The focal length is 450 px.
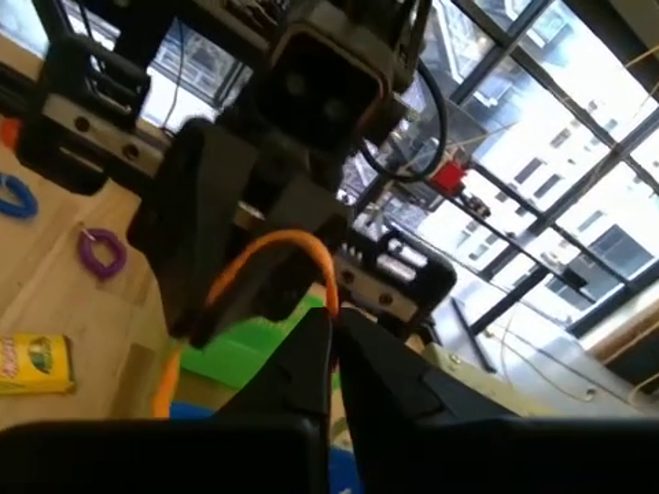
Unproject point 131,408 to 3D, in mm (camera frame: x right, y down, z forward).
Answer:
(-139, 113, 300)

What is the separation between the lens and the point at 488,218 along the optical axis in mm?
2656

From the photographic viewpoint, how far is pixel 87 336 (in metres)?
0.318

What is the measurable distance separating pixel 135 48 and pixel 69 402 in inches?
32.58

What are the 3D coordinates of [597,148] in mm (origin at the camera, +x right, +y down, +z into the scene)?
(2204, -809, 3799)

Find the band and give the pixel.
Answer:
(276,260)

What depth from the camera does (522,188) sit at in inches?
154.50

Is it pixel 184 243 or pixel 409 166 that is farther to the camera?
pixel 409 166

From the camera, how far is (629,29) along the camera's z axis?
3.230 meters

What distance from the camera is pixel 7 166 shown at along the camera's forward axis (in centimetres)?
39.0

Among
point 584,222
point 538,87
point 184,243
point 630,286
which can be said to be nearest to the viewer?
point 184,243

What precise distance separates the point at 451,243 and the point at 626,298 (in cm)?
235.8

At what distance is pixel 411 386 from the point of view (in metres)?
0.067

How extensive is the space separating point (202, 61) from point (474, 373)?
3.169 m

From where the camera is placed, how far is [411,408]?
6.1 cm

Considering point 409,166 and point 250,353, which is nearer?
point 250,353

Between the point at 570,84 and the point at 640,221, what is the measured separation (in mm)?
1629

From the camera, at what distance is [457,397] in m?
0.064
